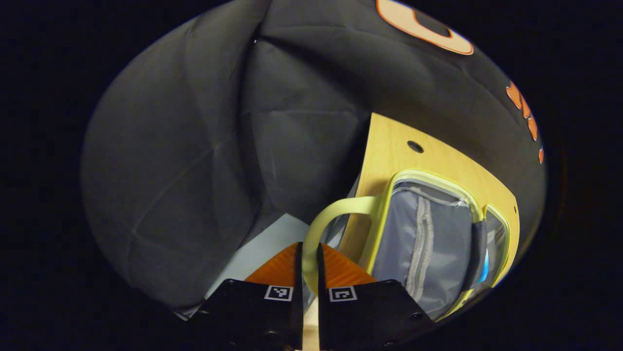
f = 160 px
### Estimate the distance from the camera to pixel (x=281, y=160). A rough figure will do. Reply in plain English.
570 millimetres, roughly.

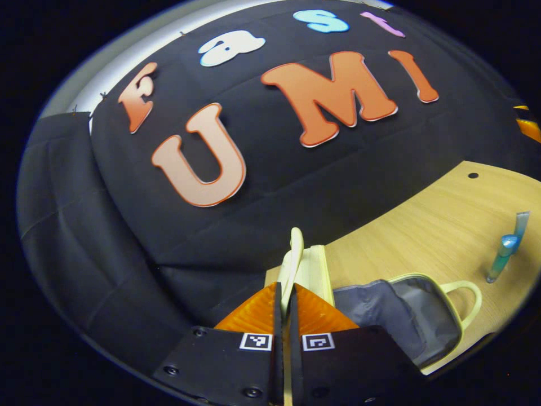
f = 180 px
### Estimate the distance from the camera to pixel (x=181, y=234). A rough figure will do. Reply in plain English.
644 millimetres, roughly.

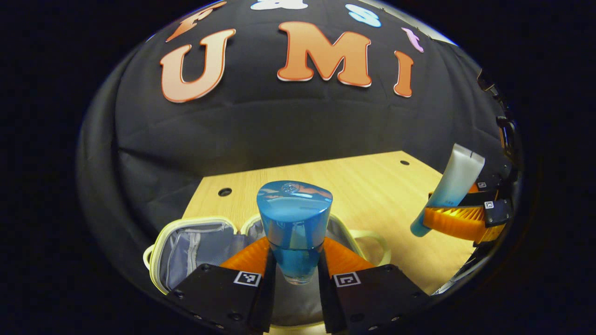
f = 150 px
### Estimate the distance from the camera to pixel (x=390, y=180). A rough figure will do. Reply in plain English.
516 millimetres, roughly.

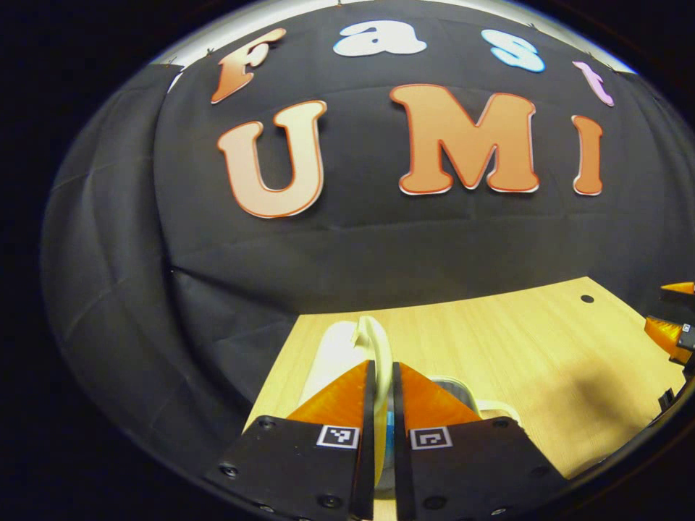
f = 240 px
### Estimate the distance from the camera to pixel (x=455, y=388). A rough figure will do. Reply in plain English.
332 millimetres, roughly.

